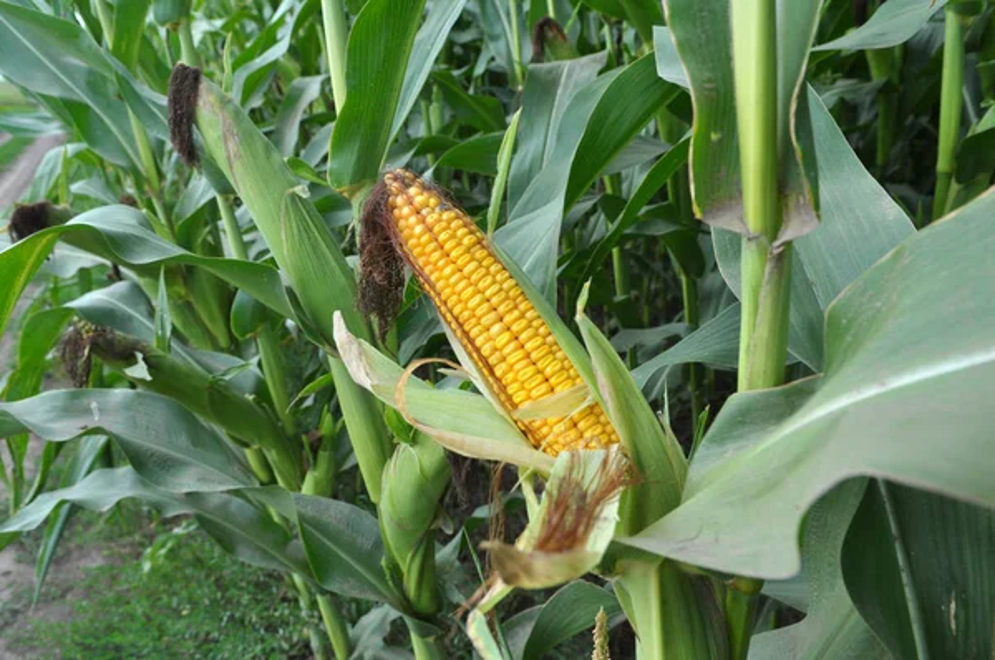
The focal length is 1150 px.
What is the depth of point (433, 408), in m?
0.55
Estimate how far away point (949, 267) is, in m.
0.44
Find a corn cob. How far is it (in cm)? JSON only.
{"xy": [490, 312], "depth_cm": 57.0}
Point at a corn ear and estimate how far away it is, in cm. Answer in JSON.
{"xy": [294, 251], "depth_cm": 70.5}
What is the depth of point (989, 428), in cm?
39.3
